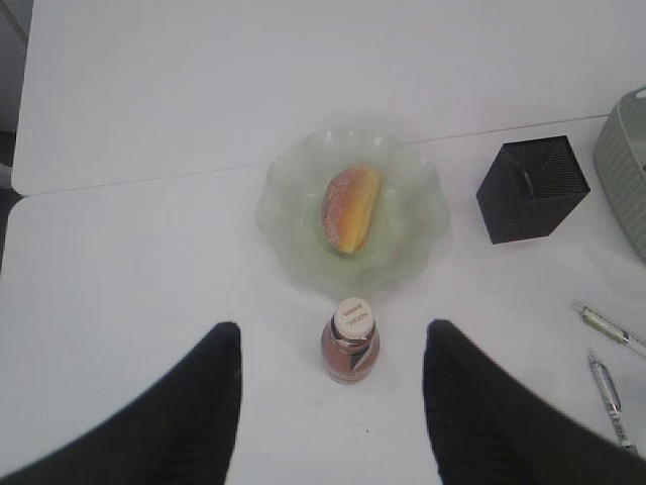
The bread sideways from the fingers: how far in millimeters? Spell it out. Right twenty-six millimetres.
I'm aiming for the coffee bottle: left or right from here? Right.
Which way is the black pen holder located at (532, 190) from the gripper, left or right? Right.
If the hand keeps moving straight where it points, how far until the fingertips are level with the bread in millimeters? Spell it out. Four hundred twenty-seven millimetres.
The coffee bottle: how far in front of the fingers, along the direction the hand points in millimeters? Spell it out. Two hundred forty-three millimetres.
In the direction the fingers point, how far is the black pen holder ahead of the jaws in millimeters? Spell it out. Three hundred eighty-nine millimetres.
